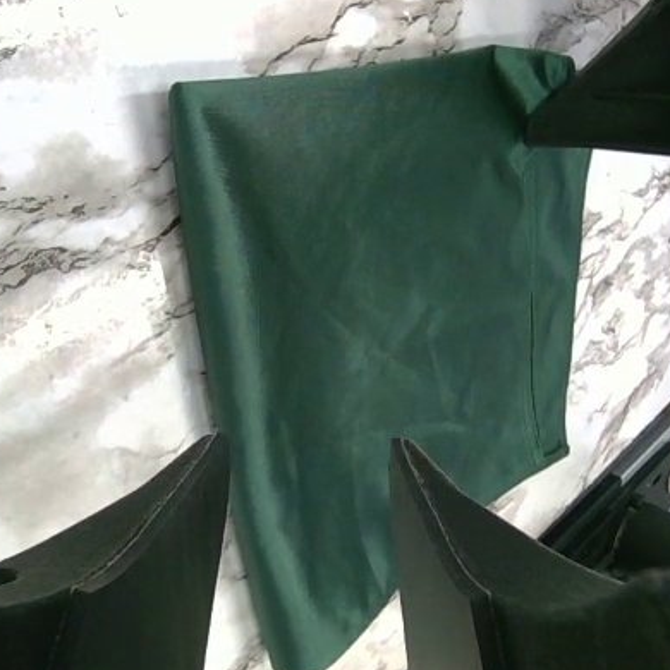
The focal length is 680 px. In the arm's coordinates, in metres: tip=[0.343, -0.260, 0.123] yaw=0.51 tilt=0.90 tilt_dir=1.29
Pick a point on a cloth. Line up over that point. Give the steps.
Cloth: at (383, 241)
Where the gripper would land: (106, 357)
Gap right in the image: about 0.123 m
Gap up in the image: about 0.030 m
Image right, in the arm's axes = (cos(yaw), sin(yaw)) = (cos(0.51), sin(0.51)) = (0.873, 0.488)
Image up, in the arm's axes = (-sin(yaw), cos(yaw)) = (-0.488, 0.873)
Move = gap right * image right + gap up * image up = 0.123 * (0.873, 0.488) + 0.030 * (-0.488, 0.873) = (0.093, 0.086) m
Target = tip + move = (0.343, -0.260) + (0.093, 0.086) = (0.436, -0.174) m
Distance to move = sqrt(0.093^2 + 0.086^2) = 0.127 m
Lined up to begin with (within 0.02 m)? 0.127 >= 0.02, so no
